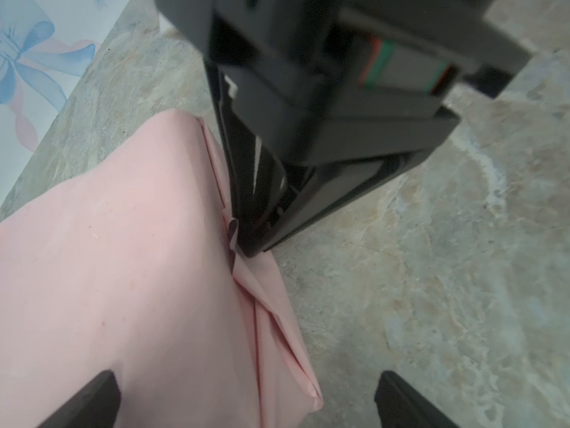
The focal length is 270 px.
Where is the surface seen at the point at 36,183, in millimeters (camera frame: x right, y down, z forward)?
(-332, -38, 322)

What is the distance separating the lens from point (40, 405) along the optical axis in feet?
0.326

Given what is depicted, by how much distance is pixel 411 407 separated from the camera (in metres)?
0.077

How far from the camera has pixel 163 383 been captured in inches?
3.47

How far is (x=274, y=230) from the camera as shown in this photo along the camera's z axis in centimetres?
9.8

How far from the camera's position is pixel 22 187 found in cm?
33.2

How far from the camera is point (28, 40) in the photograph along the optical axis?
1.156ft

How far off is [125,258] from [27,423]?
7.8cm

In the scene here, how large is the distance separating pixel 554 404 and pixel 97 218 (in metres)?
0.212

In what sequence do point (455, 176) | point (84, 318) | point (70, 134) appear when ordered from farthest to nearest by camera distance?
point (70, 134), point (455, 176), point (84, 318)

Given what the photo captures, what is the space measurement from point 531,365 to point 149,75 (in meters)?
0.387

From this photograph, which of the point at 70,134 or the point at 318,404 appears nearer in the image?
the point at 318,404

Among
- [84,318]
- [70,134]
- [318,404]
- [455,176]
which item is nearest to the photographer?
[84,318]

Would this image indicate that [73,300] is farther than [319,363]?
No

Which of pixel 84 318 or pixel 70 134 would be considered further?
pixel 70 134

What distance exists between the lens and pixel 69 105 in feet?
1.200

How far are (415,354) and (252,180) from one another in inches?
4.18

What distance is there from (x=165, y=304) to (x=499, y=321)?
0.141 metres

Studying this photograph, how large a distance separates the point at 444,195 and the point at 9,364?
23.8 centimetres

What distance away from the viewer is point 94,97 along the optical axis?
34.5 centimetres

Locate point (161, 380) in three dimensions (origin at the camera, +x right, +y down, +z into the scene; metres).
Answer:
(-0.044, 0.055, 0.088)

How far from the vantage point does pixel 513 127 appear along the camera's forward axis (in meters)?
0.158

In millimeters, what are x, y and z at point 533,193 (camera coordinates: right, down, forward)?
(114, -8, 144)
